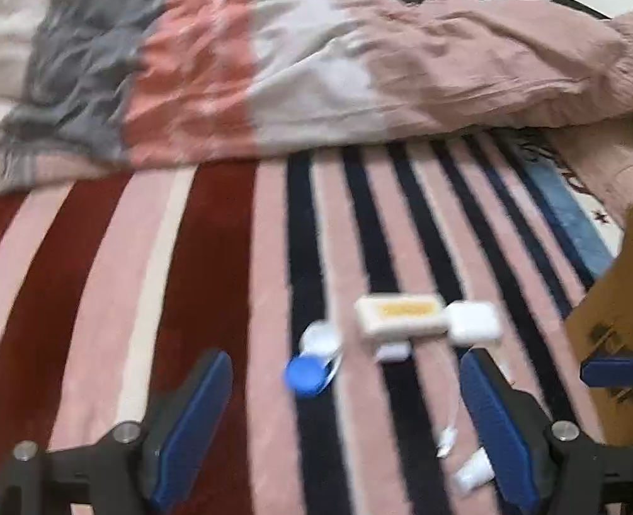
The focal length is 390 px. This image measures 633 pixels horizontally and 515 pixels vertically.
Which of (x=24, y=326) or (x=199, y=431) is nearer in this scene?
(x=199, y=431)

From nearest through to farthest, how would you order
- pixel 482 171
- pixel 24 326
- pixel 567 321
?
pixel 24 326
pixel 567 321
pixel 482 171

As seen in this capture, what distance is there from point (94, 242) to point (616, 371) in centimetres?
41.5

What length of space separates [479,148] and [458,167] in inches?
3.62

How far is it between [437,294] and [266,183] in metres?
0.220

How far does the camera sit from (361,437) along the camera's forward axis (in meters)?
0.249

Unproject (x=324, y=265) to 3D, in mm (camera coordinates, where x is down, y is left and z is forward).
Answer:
(8, -7, 353)

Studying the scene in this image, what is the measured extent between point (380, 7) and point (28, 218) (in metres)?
0.586

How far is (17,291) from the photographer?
277 mm

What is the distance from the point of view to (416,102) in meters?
0.457

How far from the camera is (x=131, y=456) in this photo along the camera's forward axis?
0.221 ft

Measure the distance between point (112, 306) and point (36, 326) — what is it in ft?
0.246

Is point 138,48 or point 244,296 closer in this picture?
point 244,296

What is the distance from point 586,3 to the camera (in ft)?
2.703

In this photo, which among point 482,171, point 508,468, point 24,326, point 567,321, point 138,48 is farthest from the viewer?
point 482,171

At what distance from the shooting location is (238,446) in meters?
0.232

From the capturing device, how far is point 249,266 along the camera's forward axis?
340mm

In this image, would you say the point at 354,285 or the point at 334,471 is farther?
the point at 354,285

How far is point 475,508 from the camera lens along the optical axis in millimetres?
213

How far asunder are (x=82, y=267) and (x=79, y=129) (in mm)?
184

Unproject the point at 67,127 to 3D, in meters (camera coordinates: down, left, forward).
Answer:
(-0.153, 0.303, 0.374)

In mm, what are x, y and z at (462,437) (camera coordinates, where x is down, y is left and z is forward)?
(136, -107, 253)

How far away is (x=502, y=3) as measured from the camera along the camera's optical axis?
492 mm
